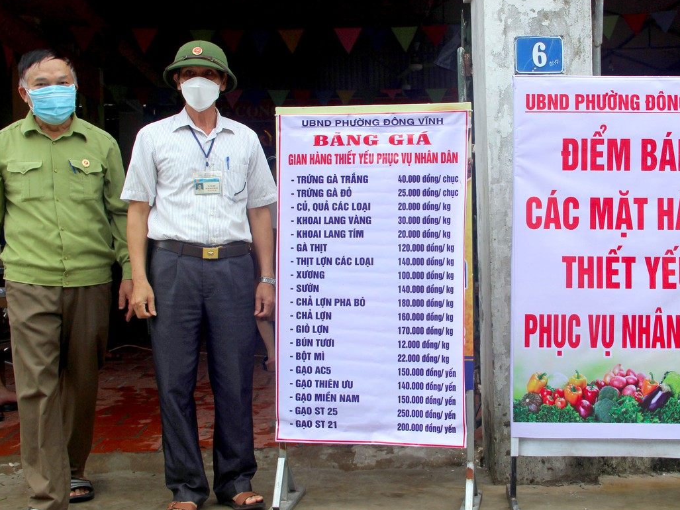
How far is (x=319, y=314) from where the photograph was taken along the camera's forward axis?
10.8ft

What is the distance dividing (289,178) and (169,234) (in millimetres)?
569

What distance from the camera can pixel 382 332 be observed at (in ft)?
10.6

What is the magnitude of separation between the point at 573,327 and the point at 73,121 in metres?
2.42

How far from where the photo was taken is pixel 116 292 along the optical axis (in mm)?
8308

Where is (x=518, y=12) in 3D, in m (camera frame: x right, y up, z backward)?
(0.85, 1.15, -3.56)

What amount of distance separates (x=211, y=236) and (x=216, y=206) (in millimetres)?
131

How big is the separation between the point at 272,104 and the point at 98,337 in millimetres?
7889

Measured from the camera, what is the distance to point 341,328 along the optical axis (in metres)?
3.27

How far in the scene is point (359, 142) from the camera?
10.6 ft

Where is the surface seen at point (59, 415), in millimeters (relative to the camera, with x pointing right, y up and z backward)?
(-1202, -688, -3217)

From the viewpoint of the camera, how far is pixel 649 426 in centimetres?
310

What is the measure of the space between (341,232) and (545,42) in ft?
4.44

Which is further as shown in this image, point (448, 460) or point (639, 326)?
point (448, 460)

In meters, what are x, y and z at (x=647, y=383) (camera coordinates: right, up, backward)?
(1.28, -0.54, -3.11)

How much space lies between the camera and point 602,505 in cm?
330

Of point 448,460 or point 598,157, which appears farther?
point 448,460

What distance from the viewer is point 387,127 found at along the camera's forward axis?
3.21 m

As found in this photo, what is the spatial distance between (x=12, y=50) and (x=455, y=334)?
19.4 feet

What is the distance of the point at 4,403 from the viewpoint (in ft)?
17.0
